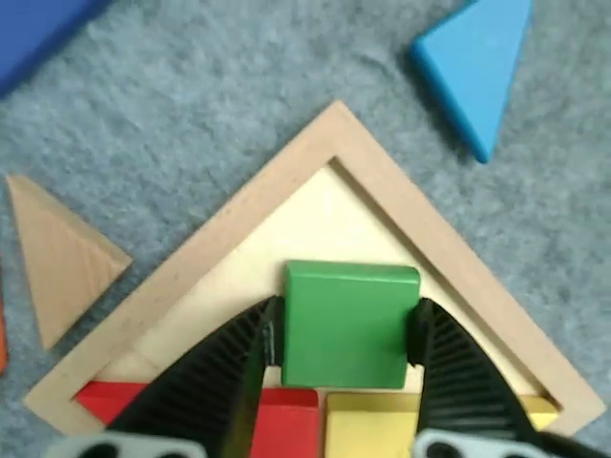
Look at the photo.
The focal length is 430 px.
| depth to point (172, 196) | 4.5 in |
| estimated 3D distance, the green square at (352, 287) to point (231, 29) | 2.7 in |
| camera-to-point (86, 384) distance | 4.7 in |
| estimated depth of the light blue triangle at (477, 72) | 3.9 in |
